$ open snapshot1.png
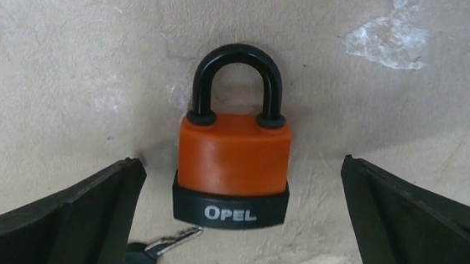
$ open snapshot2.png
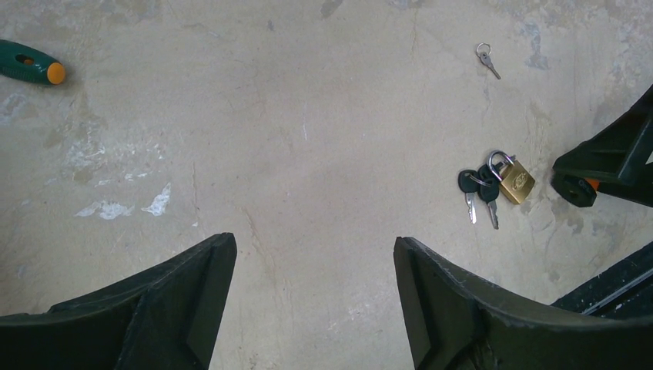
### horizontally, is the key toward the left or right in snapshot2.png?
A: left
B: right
B: right

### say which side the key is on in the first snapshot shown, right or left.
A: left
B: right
A: left

